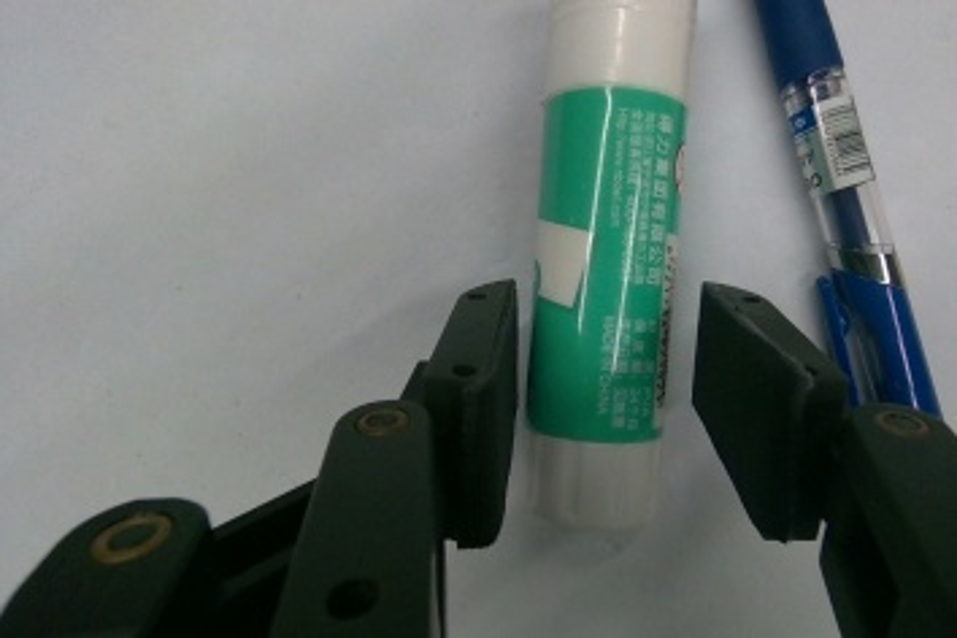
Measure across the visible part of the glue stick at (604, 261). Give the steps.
Physical size ≈ 2.3 cm
Endpoints: (536, 257), (674, 267)
Size in the image = √((674 − 536)² + (267 − 257)²) = 138 px
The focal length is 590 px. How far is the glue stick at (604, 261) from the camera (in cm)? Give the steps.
Depth = focal length × physical size / size in the image = 590 × 2.3 / 138 = 9.8 cm
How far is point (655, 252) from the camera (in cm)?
9.7
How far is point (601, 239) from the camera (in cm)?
9.6
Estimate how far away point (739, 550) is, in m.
0.122
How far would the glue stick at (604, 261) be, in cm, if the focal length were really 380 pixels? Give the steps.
Depth = focal length × physical size / size in the image = 380 × 2.3 / 138 = 6.3 cm
